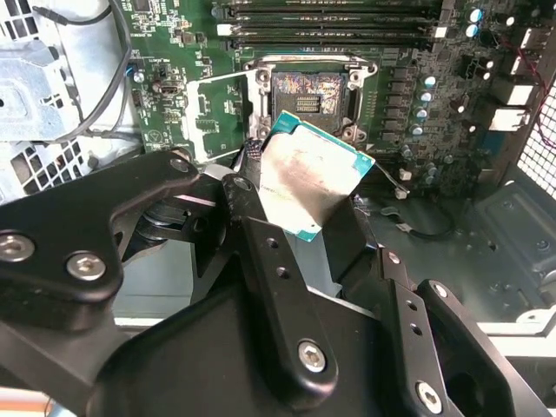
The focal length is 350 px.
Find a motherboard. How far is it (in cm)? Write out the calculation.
Location: (412, 80)
Opposite edges: (133, 97), (529, 97)
Apparent span = 529 - 133 = 396 px
Actual span ~ 30.0 cm
Distance from the camera = focal length * actual span / apparent span = 350 * 30.0 / 396 = 26.5 cm
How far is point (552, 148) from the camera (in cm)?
23.2
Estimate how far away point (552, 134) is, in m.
0.23
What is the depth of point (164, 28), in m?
0.25
